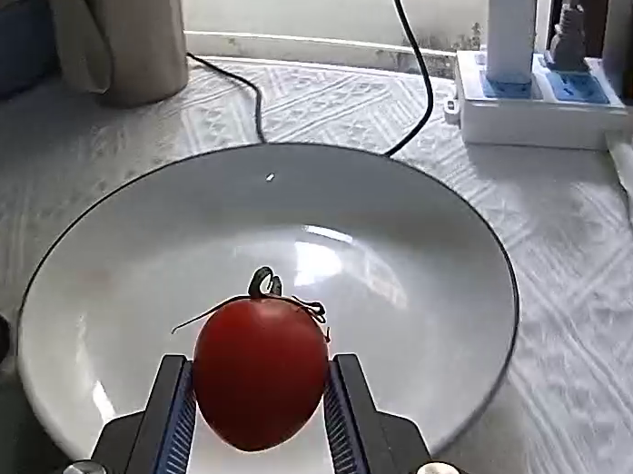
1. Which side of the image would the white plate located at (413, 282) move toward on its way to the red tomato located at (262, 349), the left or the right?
left
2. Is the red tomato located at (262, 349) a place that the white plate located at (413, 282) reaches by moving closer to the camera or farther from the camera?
closer
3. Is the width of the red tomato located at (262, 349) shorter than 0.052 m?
Yes.
